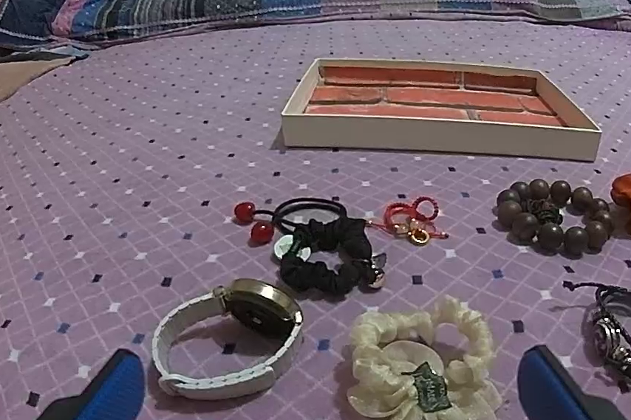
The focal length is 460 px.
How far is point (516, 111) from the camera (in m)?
0.537
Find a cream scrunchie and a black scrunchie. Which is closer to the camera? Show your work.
Cream scrunchie: at (383, 393), depth ≈ 18.7 cm
Black scrunchie: at (341, 235), depth ≈ 29.9 cm
Comparison: 18.7 < 29.9
Answer: cream scrunchie
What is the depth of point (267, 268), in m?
0.292
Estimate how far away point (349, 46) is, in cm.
86.1
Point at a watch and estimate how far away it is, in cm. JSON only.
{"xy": [259, 305], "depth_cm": 22.5}
